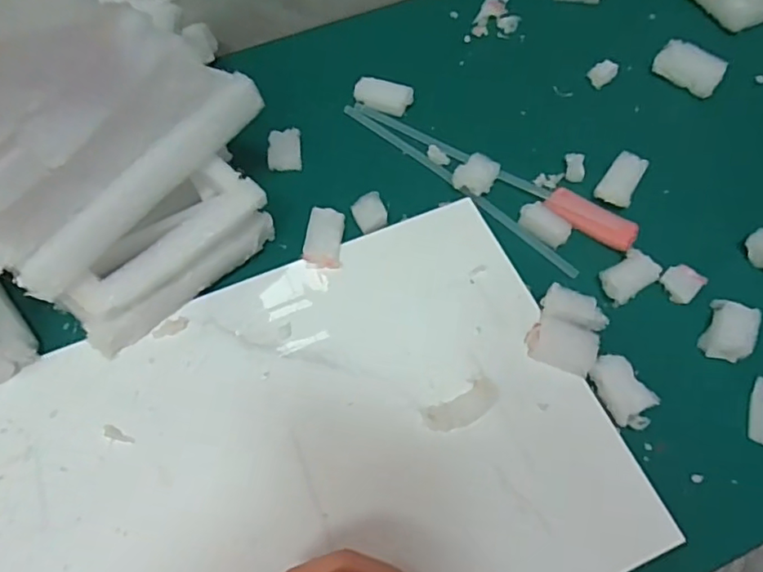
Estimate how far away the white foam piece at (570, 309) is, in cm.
43.1
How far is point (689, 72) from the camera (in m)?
0.550
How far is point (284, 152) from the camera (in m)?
0.528
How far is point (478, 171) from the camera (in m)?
0.493
